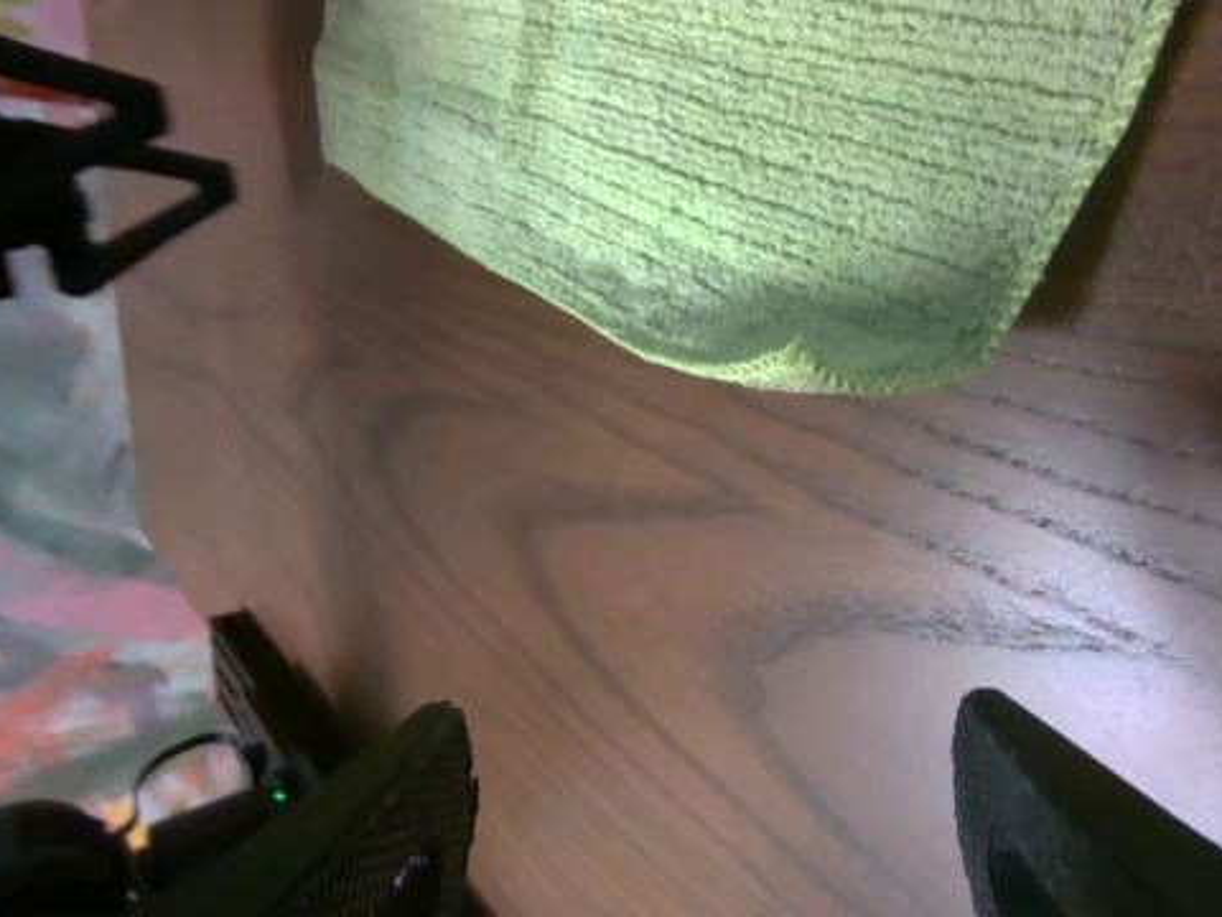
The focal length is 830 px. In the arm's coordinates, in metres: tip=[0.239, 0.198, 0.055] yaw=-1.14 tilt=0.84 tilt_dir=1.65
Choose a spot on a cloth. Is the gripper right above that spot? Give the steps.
Cloth: at (775, 177)
Where the gripper would land: (994, 612)
Gap right in the picture ≈ -0.048 m
Gap up in the picture ≈ 0.077 m
Picture right, in the arm's axes = (cos(yaw), sin(yaw)) = (cos(-1.14), sin(-1.14)) = (0.418, -0.909)
Picture up, in the arm's axes = (-sin(yaw), cos(yaw)) = (0.909, 0.418)
Move = gap right · picture right + gap up · picture up = -0.048 · (0.418, -0.909) + 0.077 · (0.909, 0.418) = (0.050, 0.076) m
Goal = tip + move = (0.239, 0.198) + (0.050, 0.076) = (0.289, 0.274) m
Distance to move = √(0.050² + 0.076²) = 0.091 m
Lined up (within 0.02 m)? 0.091 ≥ 0.02, so no
